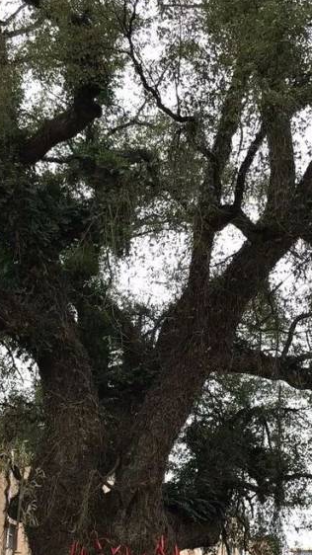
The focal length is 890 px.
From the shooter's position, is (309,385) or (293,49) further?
(309,385)

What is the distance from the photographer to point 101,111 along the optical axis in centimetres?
1574

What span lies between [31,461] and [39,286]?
292 cm

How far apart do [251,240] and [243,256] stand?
306mm

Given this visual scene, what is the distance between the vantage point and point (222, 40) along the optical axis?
1296 cm

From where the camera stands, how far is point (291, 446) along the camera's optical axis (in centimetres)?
1860

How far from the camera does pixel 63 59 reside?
46.7 ft

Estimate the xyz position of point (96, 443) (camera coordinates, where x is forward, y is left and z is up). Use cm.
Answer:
(1456, 99, -274)

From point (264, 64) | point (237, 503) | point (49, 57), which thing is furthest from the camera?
point (237, 503)

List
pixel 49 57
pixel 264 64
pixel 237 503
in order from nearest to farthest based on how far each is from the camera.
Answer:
pixel 264 64
pixel 49 57
pixel 237 503

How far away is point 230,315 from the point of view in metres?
15.0

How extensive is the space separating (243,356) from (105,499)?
3.53 m

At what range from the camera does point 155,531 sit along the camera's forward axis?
14186 mm

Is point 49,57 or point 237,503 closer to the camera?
point 49,57

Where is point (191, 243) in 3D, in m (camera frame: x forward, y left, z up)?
(14.57, -0.57, 0.54)

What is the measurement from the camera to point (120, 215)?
1498 centimetres

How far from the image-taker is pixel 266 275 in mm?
14958

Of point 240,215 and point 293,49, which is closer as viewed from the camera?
point 293,49

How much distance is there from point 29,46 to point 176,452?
319 inches

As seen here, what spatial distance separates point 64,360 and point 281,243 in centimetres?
411

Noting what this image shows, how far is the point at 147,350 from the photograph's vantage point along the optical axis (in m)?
16.2

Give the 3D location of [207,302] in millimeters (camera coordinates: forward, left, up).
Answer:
(14917, -863, -426)

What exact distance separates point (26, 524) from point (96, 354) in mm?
3615
